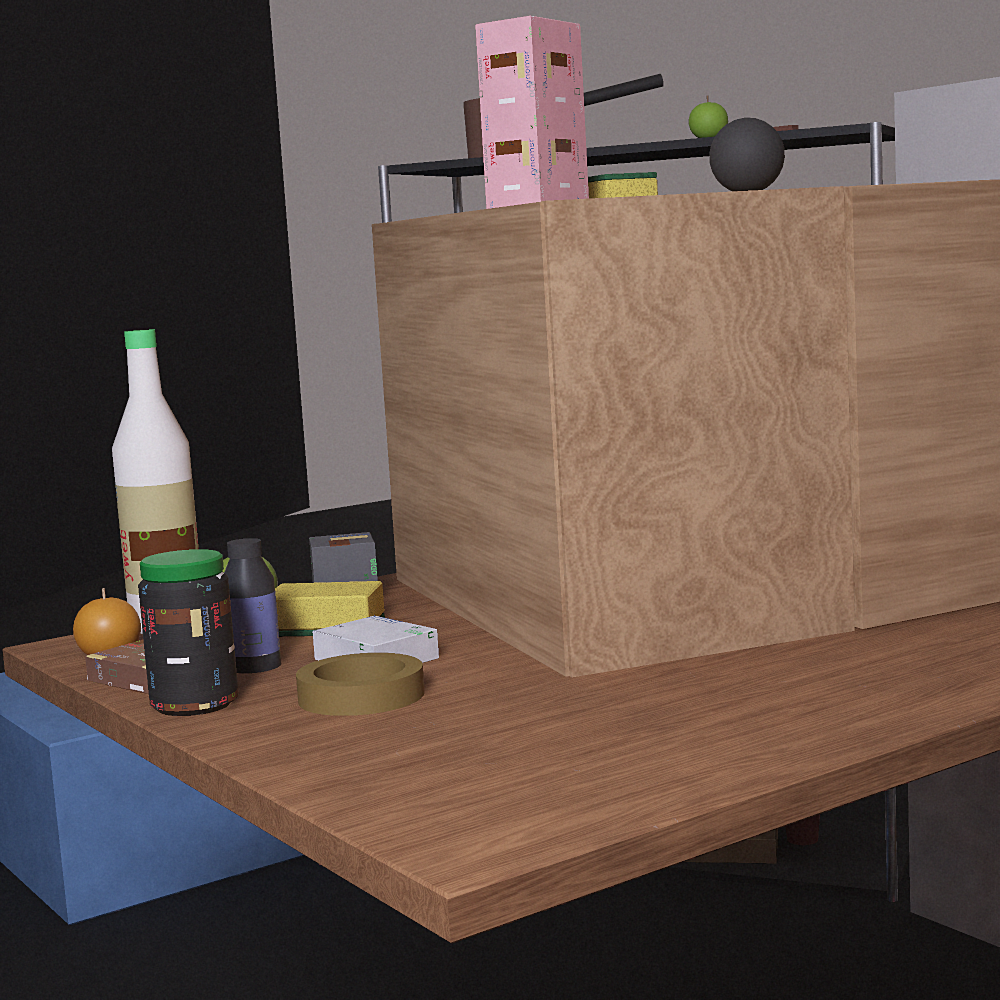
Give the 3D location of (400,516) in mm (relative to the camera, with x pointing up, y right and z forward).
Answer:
(-18, -109, 1723)

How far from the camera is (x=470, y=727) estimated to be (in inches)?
47.12

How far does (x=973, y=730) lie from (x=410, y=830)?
1.410ft

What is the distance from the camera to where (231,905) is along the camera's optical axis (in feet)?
8.462

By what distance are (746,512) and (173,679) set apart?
505 mm

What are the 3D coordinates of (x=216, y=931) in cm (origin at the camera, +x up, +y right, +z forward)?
(-68.4, -44.9, 248.2)

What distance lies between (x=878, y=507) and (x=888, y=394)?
0.101 metres

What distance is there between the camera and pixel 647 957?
2301mm

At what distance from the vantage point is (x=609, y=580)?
1.320 m

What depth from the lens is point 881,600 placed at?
1.414 m

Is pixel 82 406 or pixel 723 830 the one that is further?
pixel 82 406

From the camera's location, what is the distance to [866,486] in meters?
1.392

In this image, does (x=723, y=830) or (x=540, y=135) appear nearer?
(x=723, y=830)

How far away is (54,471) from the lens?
522.2 centimetres

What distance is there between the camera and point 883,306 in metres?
1.377

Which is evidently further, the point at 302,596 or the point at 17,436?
the point at 17,436

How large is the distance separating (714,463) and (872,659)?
0.212 meters
